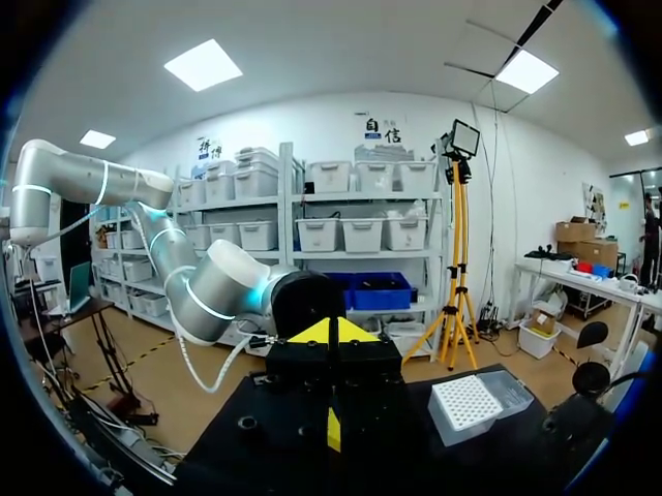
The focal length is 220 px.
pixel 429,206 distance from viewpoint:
6.0ft.
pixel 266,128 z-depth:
6.8ft.
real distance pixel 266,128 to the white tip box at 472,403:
8.5ft.
